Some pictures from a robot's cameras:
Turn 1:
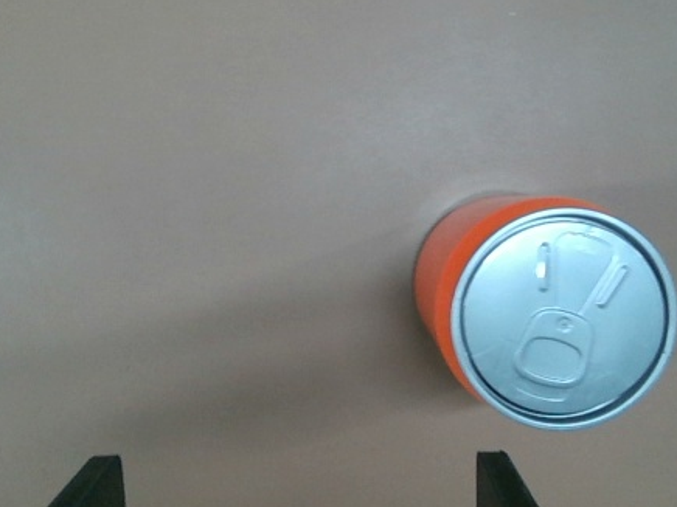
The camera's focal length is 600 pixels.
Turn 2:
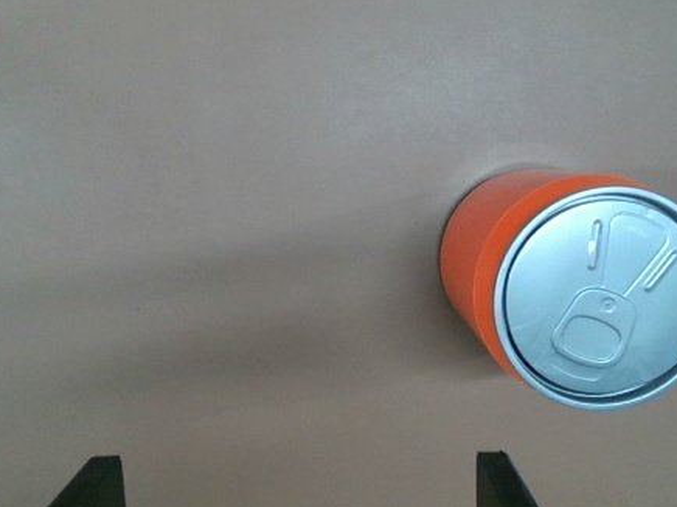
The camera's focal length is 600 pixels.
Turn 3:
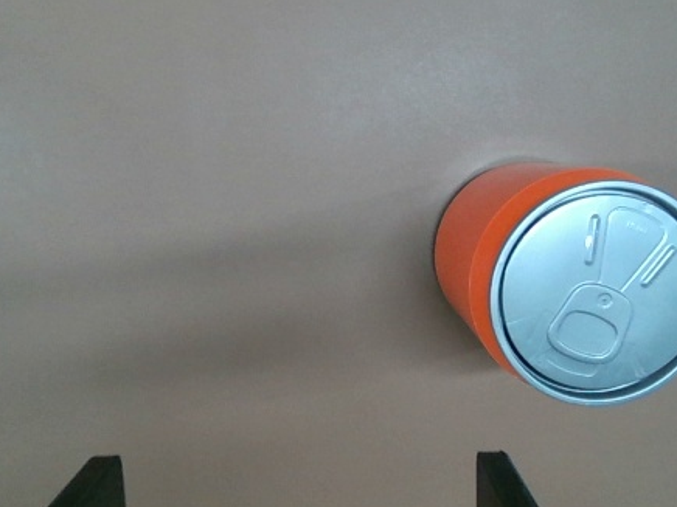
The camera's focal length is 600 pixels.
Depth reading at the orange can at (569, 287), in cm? 43.0
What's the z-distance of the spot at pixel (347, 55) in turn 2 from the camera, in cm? 60.3
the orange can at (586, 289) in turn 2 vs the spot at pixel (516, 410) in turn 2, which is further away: spot at pixel (516, 410) in turn 2
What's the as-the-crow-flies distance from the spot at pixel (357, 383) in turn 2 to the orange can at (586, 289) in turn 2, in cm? 30.1
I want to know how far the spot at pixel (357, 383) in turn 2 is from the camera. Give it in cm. 66.1
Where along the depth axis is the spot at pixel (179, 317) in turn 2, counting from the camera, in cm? 65.2
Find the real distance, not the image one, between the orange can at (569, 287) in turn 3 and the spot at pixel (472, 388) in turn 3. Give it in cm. 26.0
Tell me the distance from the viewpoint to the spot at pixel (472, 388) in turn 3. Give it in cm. 65.8
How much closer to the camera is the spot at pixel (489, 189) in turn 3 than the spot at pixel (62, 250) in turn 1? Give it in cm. 12.8
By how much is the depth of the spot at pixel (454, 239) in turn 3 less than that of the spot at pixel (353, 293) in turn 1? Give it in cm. 10.8
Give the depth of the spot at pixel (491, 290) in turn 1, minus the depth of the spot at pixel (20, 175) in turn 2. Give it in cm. -18.6
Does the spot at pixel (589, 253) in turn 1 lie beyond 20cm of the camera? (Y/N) Y
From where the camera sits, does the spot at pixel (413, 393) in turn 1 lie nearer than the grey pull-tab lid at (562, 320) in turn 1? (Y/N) N
